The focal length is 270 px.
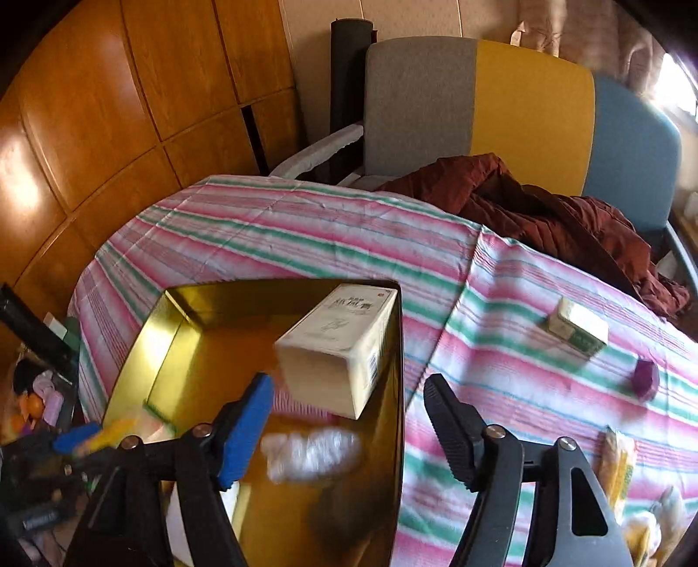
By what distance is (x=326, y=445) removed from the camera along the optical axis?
159mm

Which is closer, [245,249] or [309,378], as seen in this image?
[309,378]

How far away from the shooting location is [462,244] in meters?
0.316

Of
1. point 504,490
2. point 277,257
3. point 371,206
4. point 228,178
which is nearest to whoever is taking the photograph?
point 504,490

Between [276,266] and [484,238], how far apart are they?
0.280 metres

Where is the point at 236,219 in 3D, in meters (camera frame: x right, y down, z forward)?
(-0.203, -0.157, 0.443)

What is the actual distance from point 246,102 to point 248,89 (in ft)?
0.213

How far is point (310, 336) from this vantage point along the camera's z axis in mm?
164

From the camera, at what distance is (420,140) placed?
719 millimetres

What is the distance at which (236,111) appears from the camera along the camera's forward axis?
0.809 meters

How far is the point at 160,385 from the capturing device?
245mm

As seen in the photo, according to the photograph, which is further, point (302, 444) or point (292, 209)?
point (292, 209)

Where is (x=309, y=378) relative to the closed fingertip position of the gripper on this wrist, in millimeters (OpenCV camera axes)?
(-25, 9, 35)

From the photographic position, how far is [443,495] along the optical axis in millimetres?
154

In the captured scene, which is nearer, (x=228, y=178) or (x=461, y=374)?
(x=461, y=374)

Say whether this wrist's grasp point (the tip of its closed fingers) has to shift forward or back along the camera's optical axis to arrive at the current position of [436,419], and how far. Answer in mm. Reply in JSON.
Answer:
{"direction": "back", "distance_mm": 36}

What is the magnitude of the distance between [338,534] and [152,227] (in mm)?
719

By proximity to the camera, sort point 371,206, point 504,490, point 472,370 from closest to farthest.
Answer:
point 504,490 < point 472,370 < point 371,206

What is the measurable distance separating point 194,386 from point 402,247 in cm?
29.1

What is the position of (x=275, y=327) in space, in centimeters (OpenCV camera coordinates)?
(-7.5, 2.3, 27.4)

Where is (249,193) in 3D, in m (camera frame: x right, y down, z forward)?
(-0.207, -0.237, 0.506)

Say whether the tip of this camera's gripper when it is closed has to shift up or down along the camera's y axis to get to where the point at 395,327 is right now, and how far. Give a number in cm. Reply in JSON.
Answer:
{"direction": "up", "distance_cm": 2.0}

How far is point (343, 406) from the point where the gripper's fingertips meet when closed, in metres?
0.049

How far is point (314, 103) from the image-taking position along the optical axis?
1055 millimetres

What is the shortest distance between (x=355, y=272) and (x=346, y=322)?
0.462 feet

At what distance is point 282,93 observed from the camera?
94.7 centimetres

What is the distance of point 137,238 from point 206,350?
19.50 inches
